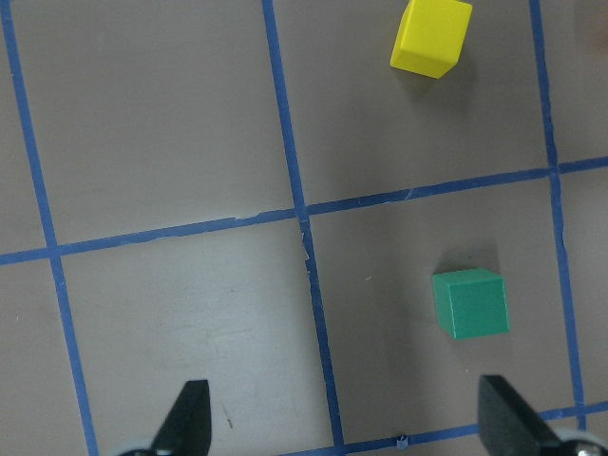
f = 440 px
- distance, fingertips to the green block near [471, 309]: 24.4 centimeters
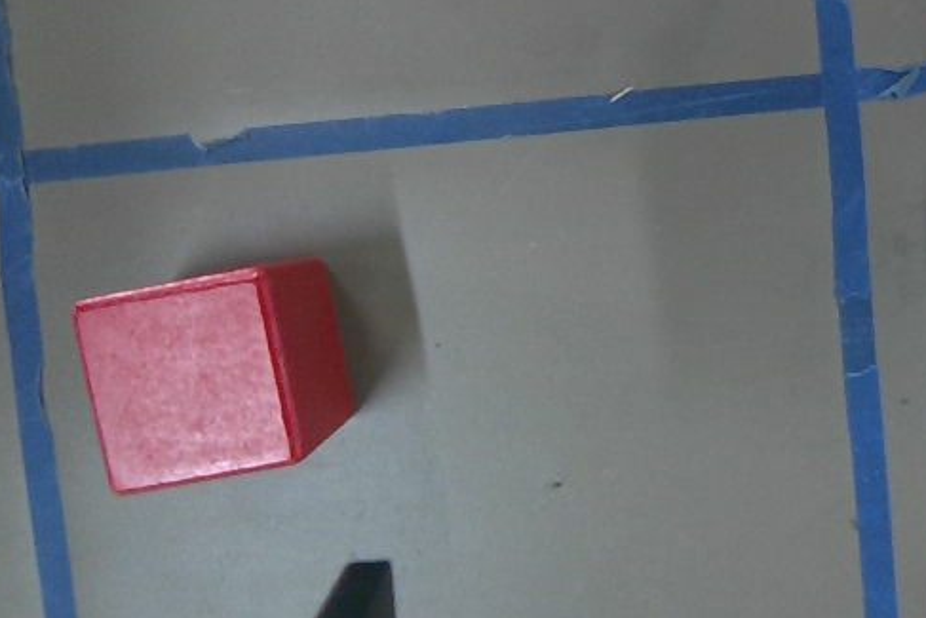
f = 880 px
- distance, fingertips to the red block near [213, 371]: 11.9 centimeters
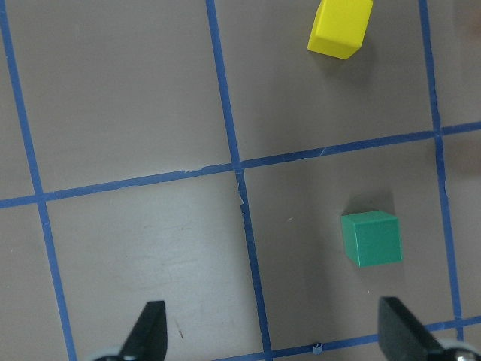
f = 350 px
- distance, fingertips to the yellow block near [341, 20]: 30.6 centimeters
